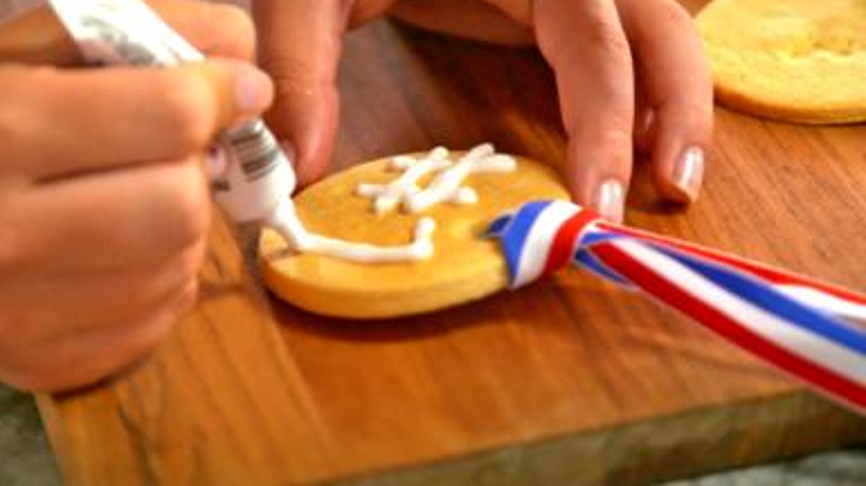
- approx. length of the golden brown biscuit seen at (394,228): 80 millimetres
